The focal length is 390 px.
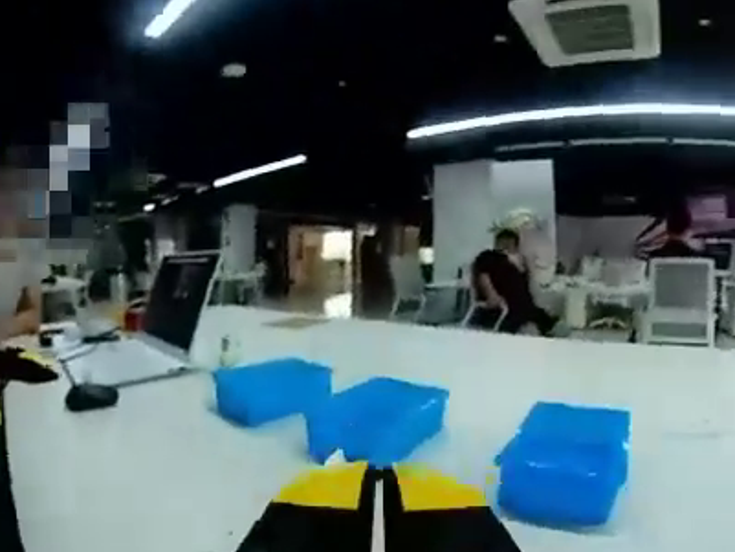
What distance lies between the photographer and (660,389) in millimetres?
550

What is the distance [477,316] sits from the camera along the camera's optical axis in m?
2.897

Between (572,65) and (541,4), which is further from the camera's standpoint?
(572,65)

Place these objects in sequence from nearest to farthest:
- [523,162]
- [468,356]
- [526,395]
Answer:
[526,395] < [468,356] < [523,162]

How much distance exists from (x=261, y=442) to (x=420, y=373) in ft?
1.329

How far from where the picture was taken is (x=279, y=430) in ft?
1.587

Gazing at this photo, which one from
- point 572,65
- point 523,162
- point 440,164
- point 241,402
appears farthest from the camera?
point 440,164

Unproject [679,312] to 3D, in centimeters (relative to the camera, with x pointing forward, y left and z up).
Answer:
(176.3, -185.5, -21.0)

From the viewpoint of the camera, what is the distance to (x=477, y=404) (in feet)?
1.910

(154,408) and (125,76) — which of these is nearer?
(154,408)

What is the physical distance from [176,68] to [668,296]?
3888 millimetres

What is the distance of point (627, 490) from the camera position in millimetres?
286

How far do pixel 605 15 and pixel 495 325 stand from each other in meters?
2.270

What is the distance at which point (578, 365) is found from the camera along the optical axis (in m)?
0.762

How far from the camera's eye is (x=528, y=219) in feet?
12.919

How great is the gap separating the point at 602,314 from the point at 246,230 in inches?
173.24

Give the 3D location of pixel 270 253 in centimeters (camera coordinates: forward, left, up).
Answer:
(487.6, 124.4, 28.4)

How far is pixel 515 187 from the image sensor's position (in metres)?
4.019

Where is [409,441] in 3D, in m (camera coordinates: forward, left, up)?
(0.418, -0.048, -0.190)

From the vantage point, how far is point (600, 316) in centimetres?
360.0

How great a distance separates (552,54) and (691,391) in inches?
94.65

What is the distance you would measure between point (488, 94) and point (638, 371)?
300.4 centimetres

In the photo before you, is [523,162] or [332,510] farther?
[523,162]
